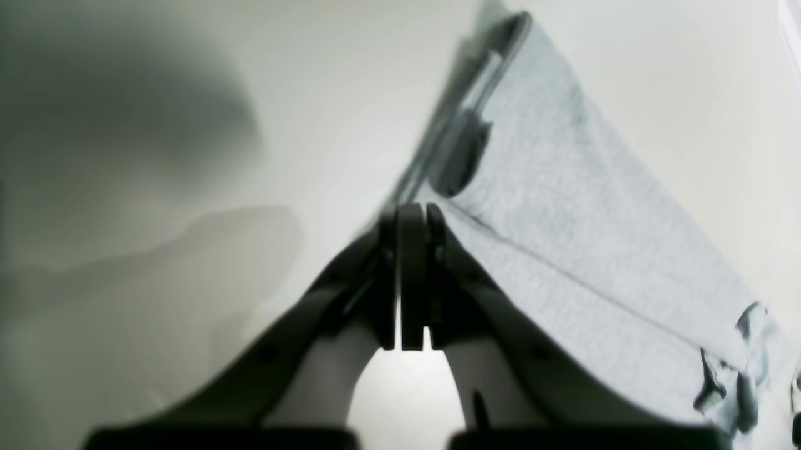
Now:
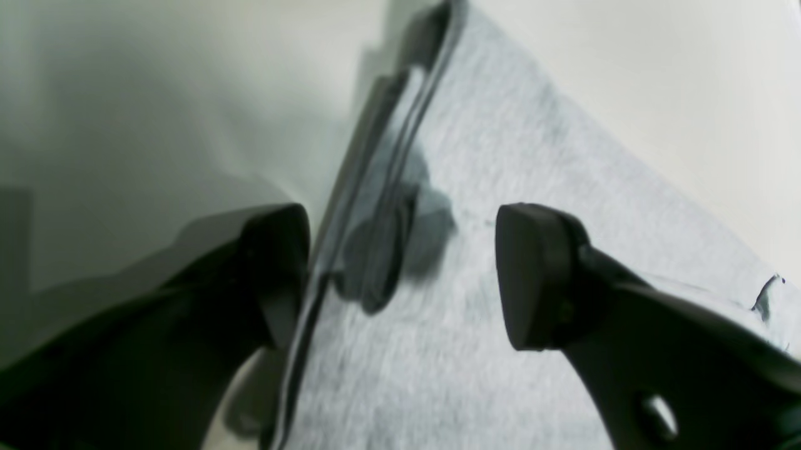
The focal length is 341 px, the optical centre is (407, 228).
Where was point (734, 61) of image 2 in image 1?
[700, 102]
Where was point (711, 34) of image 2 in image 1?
[681, 79]
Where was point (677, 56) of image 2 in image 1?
[653, 91]
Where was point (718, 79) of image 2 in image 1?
[687, 113]
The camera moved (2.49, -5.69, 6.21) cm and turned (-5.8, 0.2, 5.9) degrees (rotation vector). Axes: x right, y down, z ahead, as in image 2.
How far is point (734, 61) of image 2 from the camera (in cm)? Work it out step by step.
Match in image 1: (700, 102)
Lens distortion: too large to triangulate
Estimated depth ≈ 23.1 cm
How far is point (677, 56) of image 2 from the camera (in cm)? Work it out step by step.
Match in image 1: (653, 91)
Lens distortion: small
With the camera's turn undone = (653, 91) rotated by (5.8, -0.2, -5.9) degrees = (646, 23)
Shift in y = 23 - 56 = -33 px
Pixels from centre = 23 - 228 = -205 px
Depth = (focal length × move down - pixels from centre × move ahead) / shift = (341 × (-5.69) - (-205) × 6.21) / (-33) = (-1940.29 - (-1273.05)) / (-33) = -667.24 / (-33) = 20.2 cm
